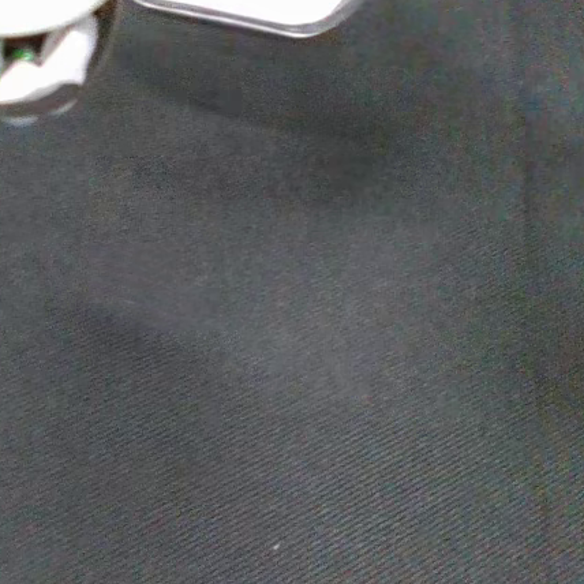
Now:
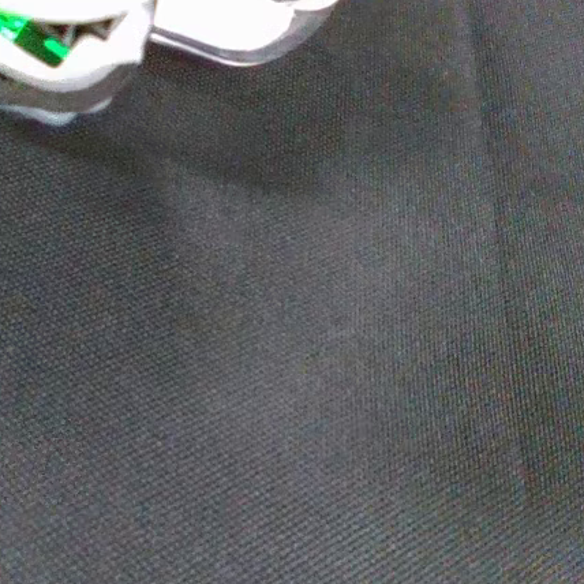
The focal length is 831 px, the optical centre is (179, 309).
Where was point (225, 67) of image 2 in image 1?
[287, 38]
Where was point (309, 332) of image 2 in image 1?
[355, 257]
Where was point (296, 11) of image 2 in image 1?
out of view
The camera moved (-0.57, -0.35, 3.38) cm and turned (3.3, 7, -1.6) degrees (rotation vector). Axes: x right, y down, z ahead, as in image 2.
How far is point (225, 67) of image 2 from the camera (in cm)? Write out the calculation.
Same point in image 1: (287, 38)
Lens distortion: small
With the camera's turn undone = (287, 38) rotated by (-3.3, -7, 1.6) degrees = (191, 94)
Parallax in x = 191 − 225 = -34 px
Pixels from centre = 191 − 179 = 12 px
Depth = (focal length × move right − pixels from centre × move ahead) / parallax = (831 × (-0.57) − 12 × 3.38) / (-34) = (-473.67 − 40.56) / (-34) = -514.23 / (-34) = 15.1 cm
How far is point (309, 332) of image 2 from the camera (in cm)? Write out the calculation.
Same point in image 1: (355, 257)
Lens distortion: small
With the camera's turn undone = (355, 257) rotated by (-3.3, -7, 1.6) degrees = (252, 309)
Parallax in x = 252 − 309 = -57 px
Pixels from centre = 252 − 179 = 73 px
Depth = (focal length × move right − pixels from centre × move ahead) / parallax = (831 × (-0.57) − 73 × 3.38) / (-57) = (-473.67 − 246.74) / (-57) = -720.41 / (-57) = 12.6 cm
